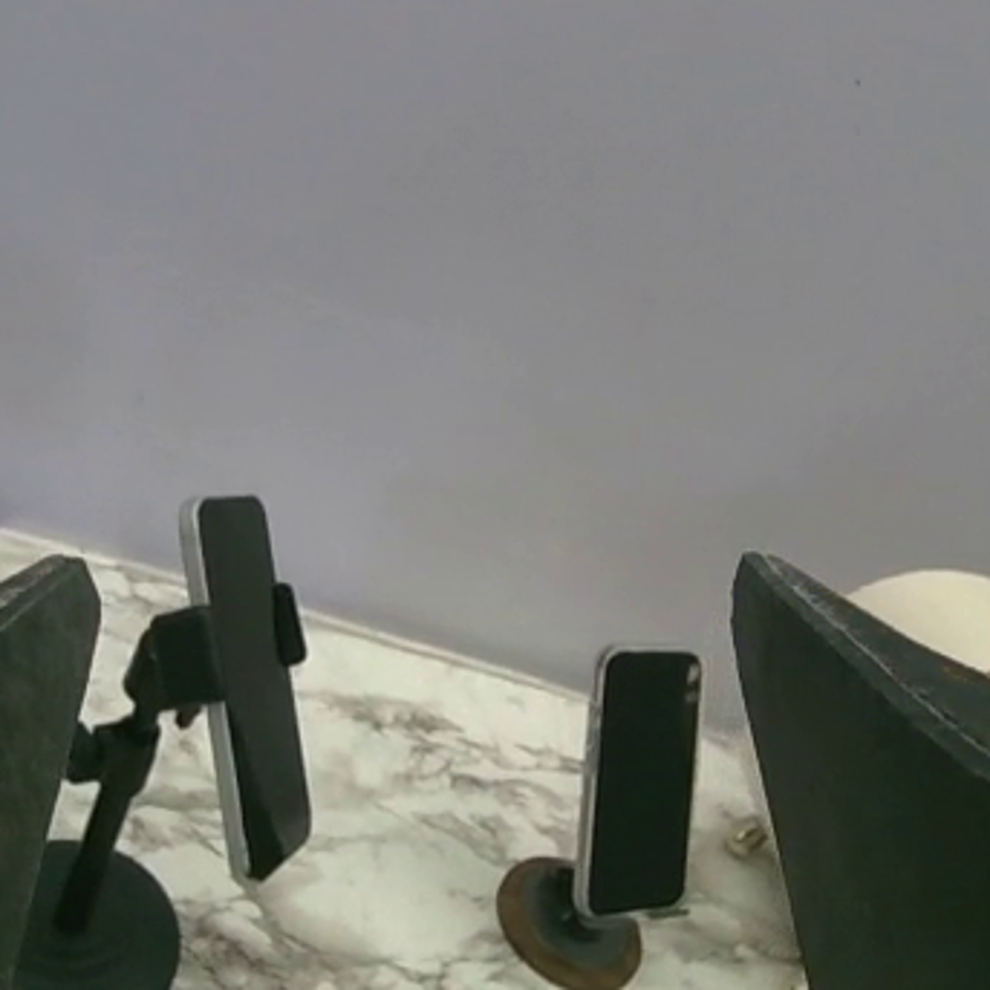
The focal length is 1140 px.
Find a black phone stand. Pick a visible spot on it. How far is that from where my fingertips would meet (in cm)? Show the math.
Where the fingertips would meet: pixel (414, 582), depth ≈ 14.9 cm
Black phone stand: pixel (581, 956), depth ≈ 65.4 cm
Ahead = object depth - fingertip depth = 65.4 - 14.9 = 50.5 cm
Right of the fingertips ≈ 7.4 cm
Down from the fingertips ≈ 28.2 cm
Total distance = √(ahead² + right² + down²) = √(50.5² + 7.4² + 28.2²) = 58.3 cm
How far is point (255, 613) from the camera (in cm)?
45.5
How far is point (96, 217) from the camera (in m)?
0.719
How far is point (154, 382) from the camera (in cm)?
77.4
